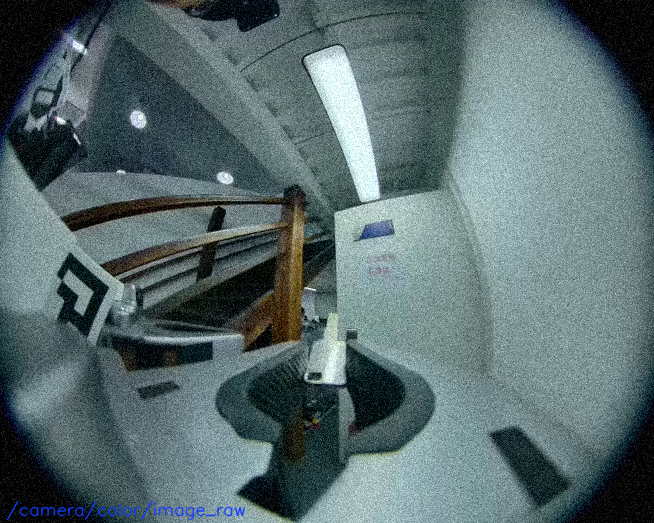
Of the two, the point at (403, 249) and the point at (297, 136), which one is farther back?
The point at (297, 136).

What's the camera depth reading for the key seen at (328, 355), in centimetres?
10.5 cm.

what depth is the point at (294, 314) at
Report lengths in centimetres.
103.9 cm.

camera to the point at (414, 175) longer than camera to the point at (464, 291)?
Yes.

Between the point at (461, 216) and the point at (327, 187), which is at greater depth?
The point at (327, 187).

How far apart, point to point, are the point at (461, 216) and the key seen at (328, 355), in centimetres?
113.6 cm.

